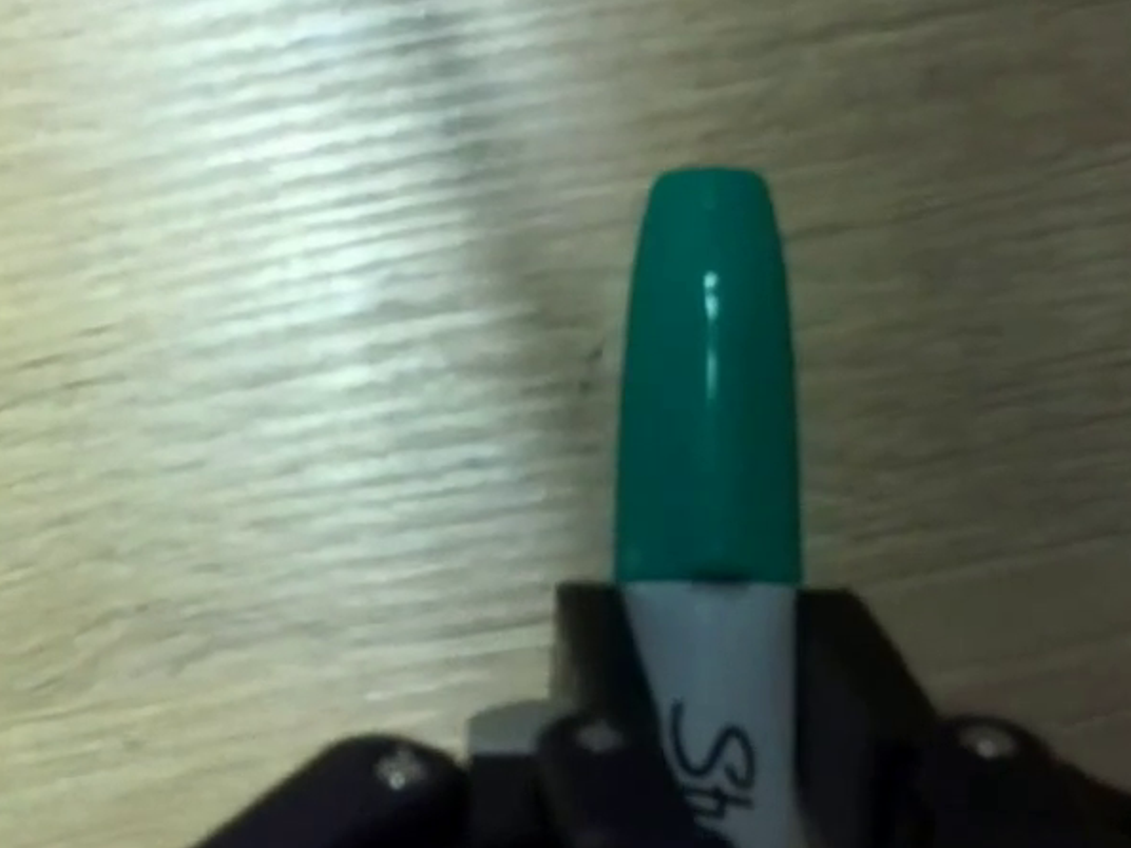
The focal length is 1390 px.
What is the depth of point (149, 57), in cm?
20.0
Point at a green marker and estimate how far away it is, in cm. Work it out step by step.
Pixel: (711, 396)
Opposite edges: (614, 544), (801, 544)
Size in the image = 801 - 614 = 187 px
True size ≈ 2.3 cm
Depth = focal length · true size / size in the image = 1390 · 2.3 / 187 = 17.1 cm
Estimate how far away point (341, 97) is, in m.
0.198
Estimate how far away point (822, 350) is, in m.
0.191
